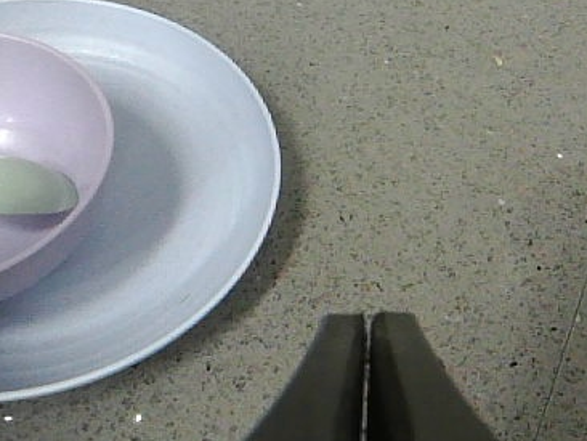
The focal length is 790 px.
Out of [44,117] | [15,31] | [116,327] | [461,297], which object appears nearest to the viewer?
[116,327]

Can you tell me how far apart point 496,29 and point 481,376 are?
0.24 metres

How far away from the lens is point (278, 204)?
1.264ft

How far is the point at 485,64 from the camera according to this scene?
0.46 meters

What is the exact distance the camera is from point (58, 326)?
1.085 feet

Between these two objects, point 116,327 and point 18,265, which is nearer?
point 18,265

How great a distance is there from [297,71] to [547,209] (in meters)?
0.16

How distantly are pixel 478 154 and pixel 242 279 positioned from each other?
0.488 feet

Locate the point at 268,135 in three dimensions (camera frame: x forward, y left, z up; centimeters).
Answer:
(37.7, 1.1, 4.0)

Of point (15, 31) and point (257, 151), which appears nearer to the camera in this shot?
point (257, 151)

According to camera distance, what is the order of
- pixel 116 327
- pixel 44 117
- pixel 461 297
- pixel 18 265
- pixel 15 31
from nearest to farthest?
pixel 18 265 < pixel 116 327 < pixel 461 297 < pixel 44 117 < pixel 15 31

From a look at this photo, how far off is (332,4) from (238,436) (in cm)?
28.0

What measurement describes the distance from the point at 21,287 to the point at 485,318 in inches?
7.70

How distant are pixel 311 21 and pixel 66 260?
21.1 cm

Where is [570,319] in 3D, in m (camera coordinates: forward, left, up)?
(0.360, -0.128, -0.047)

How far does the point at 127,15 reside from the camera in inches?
16.78

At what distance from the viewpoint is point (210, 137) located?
388 millimetres

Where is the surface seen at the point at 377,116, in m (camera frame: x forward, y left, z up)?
(0.428, -0.046, 0.057)

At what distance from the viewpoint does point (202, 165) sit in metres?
0.38

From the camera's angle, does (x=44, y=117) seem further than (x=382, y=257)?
Yes

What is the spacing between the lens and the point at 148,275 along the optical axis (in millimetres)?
345

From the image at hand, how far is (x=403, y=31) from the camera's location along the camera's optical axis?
47.5 cm

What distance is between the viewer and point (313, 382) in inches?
3.72
